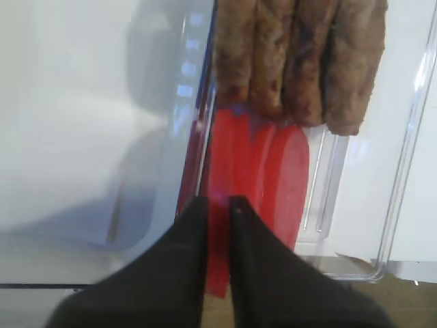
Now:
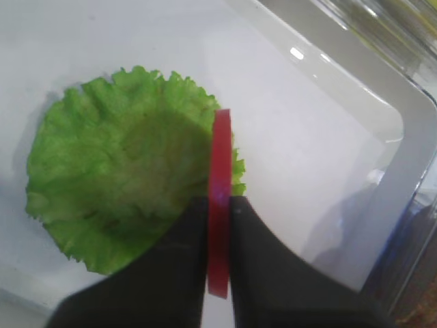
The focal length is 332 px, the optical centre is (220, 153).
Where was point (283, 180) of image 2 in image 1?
out of view
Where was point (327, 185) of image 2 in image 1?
out of view
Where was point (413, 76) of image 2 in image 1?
out of view
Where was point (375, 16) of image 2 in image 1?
out of view
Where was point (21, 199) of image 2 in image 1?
out of view
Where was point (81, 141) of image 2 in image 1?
out of view
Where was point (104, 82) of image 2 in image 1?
out of view
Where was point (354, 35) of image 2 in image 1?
out of view
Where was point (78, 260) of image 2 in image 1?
out of view
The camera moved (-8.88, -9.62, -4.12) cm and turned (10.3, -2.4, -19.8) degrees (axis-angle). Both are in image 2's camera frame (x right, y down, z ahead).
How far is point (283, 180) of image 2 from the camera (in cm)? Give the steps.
In image 1: out of view, so can't triangulate
Estimated depth ≈ 22.9 cm
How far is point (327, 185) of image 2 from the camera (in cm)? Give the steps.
In image 1: out of view, so can't triangulate
Estimated depth ≈ 23.8 cm
